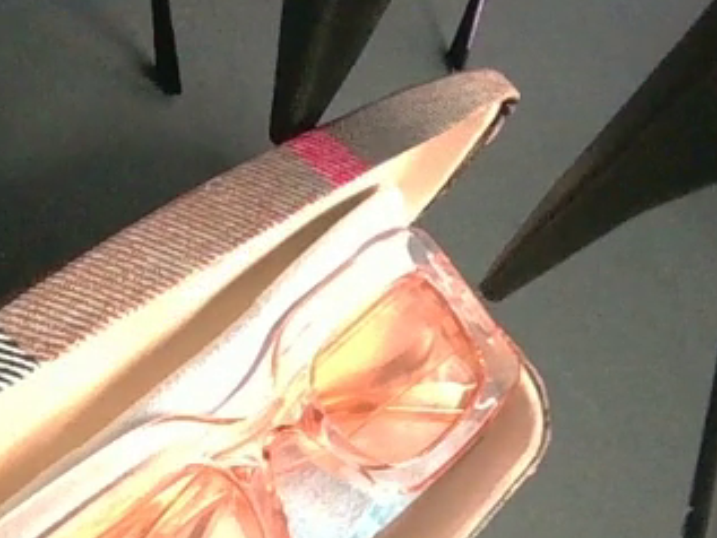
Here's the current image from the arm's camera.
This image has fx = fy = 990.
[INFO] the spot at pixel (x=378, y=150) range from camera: 16.6 cm
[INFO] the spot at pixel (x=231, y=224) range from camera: 14.5 cm
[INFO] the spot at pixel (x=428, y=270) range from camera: 21.2 cm
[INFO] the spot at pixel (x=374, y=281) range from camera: 20.0 cm
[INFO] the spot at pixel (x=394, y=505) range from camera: 19.3 cm
